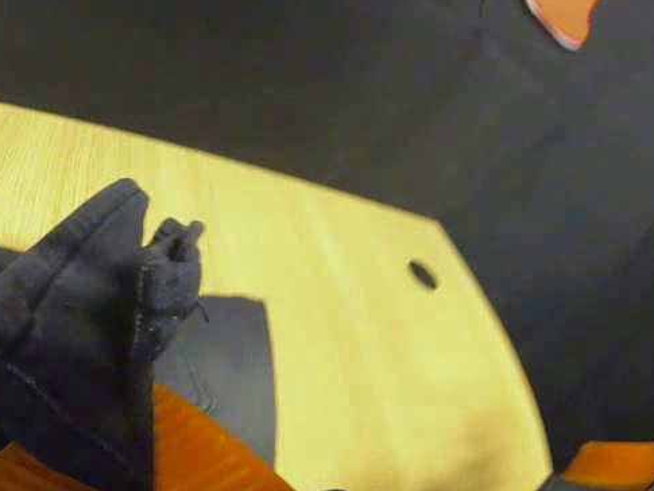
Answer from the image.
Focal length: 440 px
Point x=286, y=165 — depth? 55.5 cm
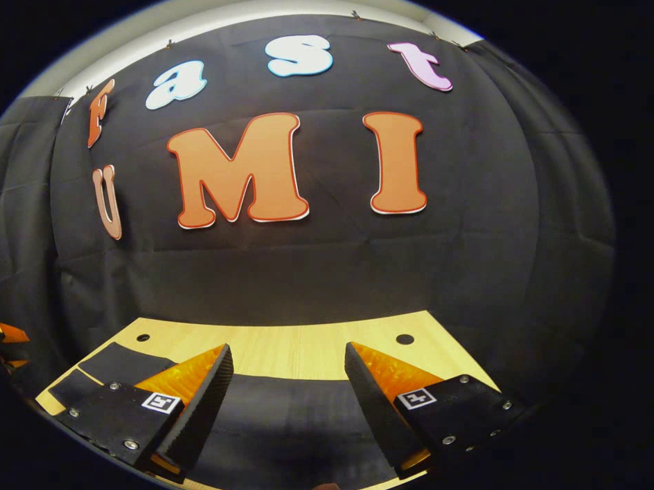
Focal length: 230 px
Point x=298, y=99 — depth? 42.1 cm
